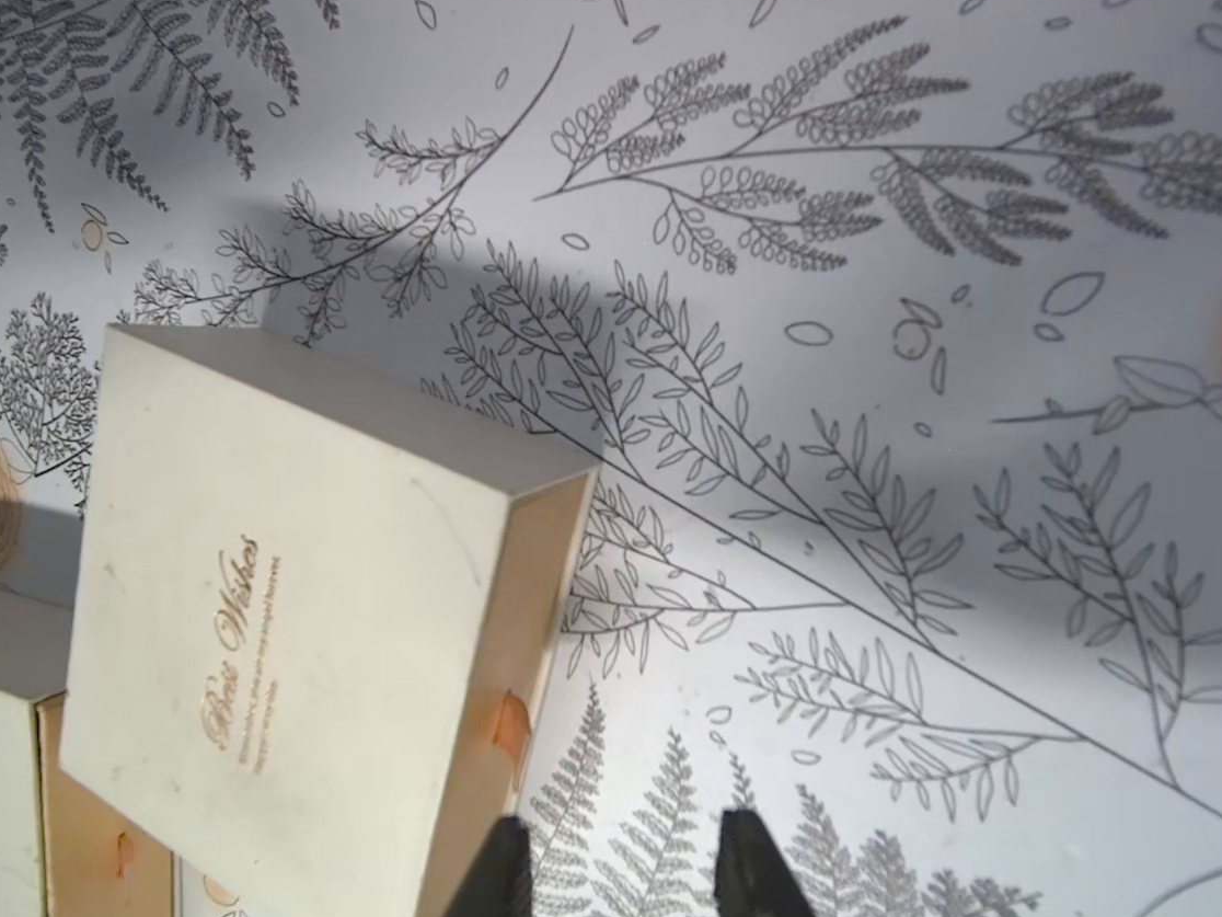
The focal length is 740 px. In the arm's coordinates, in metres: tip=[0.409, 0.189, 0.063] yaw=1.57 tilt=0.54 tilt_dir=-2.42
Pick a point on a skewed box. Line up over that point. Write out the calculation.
Skewed box: at (285, 639)
Where the gripper would land: (716, 707)
Error right in the image ≈ -0.070 m
Error up in the image ≈ 0.014 m
Image right, in the arm's axes = (cos(yaw), sin(yaw)) = (cos(1.57), sin(1.57)) = (0.001, 1.000)
Image up, in the arm's axes = (-sin(yaw), cos(yaw)) = (-1.000, 0.001)
Move = error right * image right + error up * image up = -0.070 * (0.001, 1.000) + 0.014 * (-1.000, 0.001) = (-0.014, -0.070) m
Goal = tip + move = (0.409, 0.189) + (-0.014, -0.070) = (0.395, 0.119) m
Length of the move = sqrt((-0.014)^2 + (-0.070)^2) = 0.071 m
Already lined up (within 0.02 m)? 0.071 >= 0.02, so no
